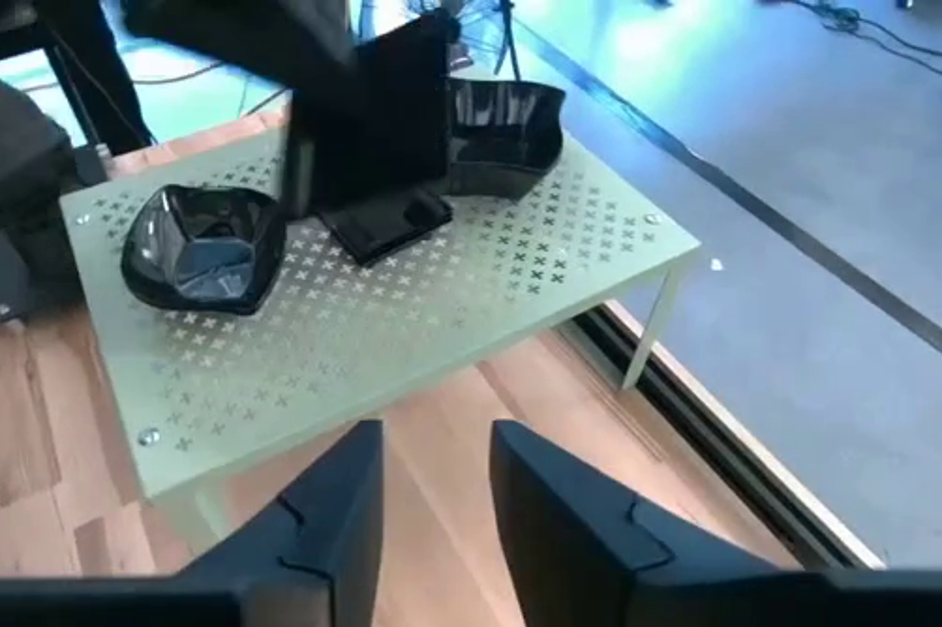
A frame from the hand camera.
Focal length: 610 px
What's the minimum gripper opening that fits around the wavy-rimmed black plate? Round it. Something like 8 cm.
